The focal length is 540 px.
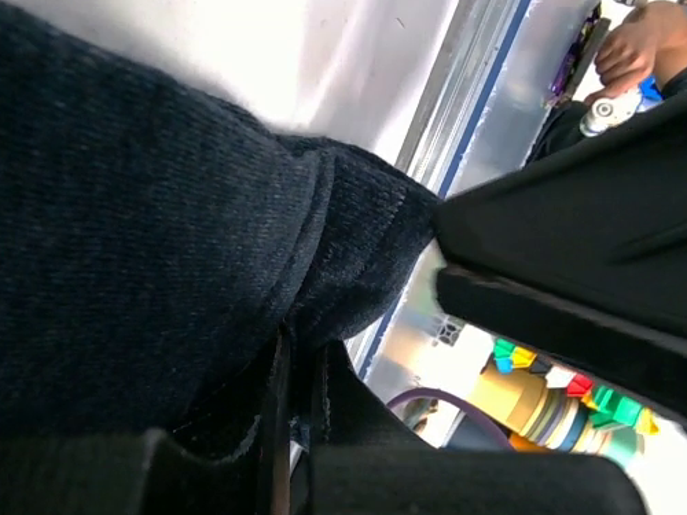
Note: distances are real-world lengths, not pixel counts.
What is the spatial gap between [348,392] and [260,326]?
2.9cm

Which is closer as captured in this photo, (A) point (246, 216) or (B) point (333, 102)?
(A) point (246, 216)

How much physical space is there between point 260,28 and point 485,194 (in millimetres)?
55

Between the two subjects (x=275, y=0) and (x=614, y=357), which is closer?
(x=275, y=0)

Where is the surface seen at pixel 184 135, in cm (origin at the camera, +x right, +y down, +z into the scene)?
(-2.2, -1.7, 7.3)

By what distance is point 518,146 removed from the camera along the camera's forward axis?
493 millimetres

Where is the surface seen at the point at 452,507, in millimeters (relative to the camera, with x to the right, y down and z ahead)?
(6, 15, 31)

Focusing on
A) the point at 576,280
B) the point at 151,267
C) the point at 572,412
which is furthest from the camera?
the point at 572,412

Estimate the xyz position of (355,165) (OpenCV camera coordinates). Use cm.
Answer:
(0.3, -2.1, 12.5)

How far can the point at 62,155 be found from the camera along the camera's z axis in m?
0.058

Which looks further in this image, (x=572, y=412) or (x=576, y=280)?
(x=572, y=412)

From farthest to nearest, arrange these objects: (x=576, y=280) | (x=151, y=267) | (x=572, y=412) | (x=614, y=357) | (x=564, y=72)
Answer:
(x=572, y=412), (x=564, y=72), (x=614, y=357), (x=576, y=280), (x=151, y=267)

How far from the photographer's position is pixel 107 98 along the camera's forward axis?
0.060 meters

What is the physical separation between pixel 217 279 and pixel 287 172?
0.024 meters

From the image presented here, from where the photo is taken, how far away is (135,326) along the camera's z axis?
0.082 meters

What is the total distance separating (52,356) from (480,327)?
0.118 meters

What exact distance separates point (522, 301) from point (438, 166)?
10.6cm

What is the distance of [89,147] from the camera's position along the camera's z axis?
6.1 cm

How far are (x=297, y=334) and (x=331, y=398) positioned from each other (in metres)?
0.043

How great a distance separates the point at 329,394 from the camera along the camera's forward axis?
0.095 metres

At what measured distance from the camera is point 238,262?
98mm

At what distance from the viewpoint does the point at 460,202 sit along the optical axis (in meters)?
0.113

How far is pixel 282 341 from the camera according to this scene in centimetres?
12.5
